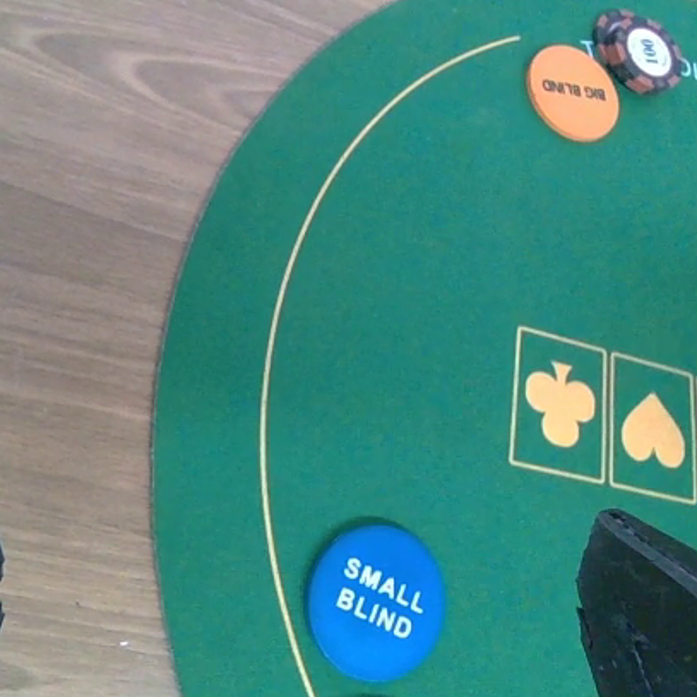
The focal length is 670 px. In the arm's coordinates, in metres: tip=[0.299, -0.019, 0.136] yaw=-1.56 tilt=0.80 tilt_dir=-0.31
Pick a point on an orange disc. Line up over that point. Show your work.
Orange disc: at (571, 88)
Going straight down, the gripper lands at: (164, 544)
Error right in the image ≈ 0.178 m
Error up in the image ≈ 0.197 m
Image right, in the arm's axes = (cos(yaw), sin(yaw)) = (cos(-1.56), sin(-1.56)) = (0.011, -1.000)
Image up, in the arm's axes = (-sin(yaw), cos(yaw)) = (1.000, 0.011)
Move = error right · image right + error up · image up = 0.178 · (0.011, -1.000) + 0.197 · (1.000, 0.011) = (0.199, -0.176) m
New position = tip + move = (0.299, -0.019) + (0.199, -0.176) = (0.498, -0.195) m
Distance to move = √(0.199² + (-0.176)²) = 0.266 m
Lined up before moving (within 0.02 m)? 0.266 ≥ 0.02, so no
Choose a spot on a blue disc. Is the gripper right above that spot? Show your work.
Blue disc: at (374, 588)
Going straight down, the gripper lands at: (164, 544)
Error right in the image ≈ 0.069 m
Error up in the image ≈ -0.015 m
Image right, in the arm's axes = (cos(yaw), sin(yaw)) = (cos(-1.56), sin(-1.56)) = (0.011, -1.000)
Image up, in the arm's axes = (-sin(yaw), cos(yaw)) = (1.000, 0.011)
Move = error right · image right + error up · image up = 0.069 · (0.011, -1.000) + (-0.015) · (1.000, 0.011) = (-0.014, -0.069) m
New position = tip + move = (0.299, -0.019) + (-0.014, -0.069) = (0.285, -0.088) m
Distance to move = √((-0.014)² + (-0.069)²) = 0.070 m
Lined up (within 0.02 m)? 0.070 ≥ 0.02, so no
